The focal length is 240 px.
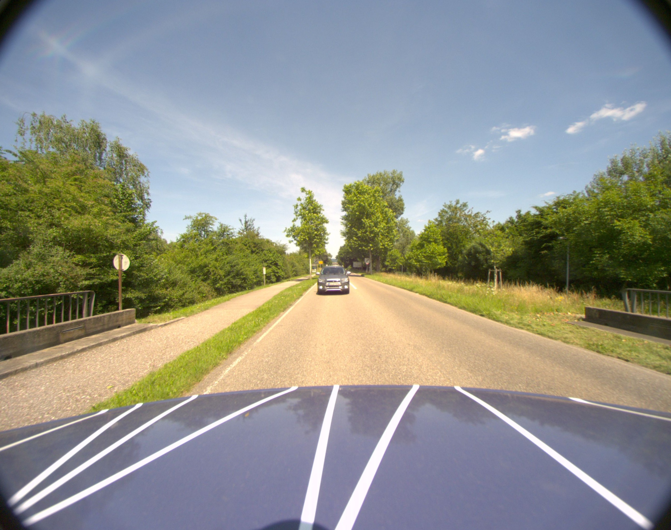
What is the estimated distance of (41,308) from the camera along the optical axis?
5.08m

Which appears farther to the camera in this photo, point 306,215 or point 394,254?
point 394,254

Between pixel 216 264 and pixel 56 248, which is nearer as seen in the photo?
pixel 56 248

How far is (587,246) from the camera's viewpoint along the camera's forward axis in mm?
14955

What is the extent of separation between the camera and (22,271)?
5776 millimetres

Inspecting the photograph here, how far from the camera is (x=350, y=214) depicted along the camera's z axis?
3545cm

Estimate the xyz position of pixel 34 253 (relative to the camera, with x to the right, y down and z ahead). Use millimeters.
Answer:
(-7684, -355, 5991)

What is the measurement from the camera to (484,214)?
37536mm

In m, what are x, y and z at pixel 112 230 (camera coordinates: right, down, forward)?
(-7.73, -1.29, 8.11)

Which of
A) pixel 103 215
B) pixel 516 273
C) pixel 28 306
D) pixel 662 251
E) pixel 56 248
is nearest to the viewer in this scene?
pixel 28 306

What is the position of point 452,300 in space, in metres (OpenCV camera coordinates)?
(4.93, 1.38, 10.03)

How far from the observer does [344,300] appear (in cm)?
1141

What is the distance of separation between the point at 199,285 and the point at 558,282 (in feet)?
96.3

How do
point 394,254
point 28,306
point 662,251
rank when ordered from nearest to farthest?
1. point 28,306
2. point 662,251
3. point 394,254

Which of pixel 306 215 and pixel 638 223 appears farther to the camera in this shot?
pixel 306 215

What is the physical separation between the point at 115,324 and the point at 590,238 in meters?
23.4

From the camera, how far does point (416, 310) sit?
347 inches

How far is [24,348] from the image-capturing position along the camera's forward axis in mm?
4078

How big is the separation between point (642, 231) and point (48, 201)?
2736 centimetres

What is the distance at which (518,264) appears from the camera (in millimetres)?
23294

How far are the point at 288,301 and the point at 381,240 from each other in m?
28.2

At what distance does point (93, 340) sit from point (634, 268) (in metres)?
24.3

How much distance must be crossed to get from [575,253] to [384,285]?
508 inches
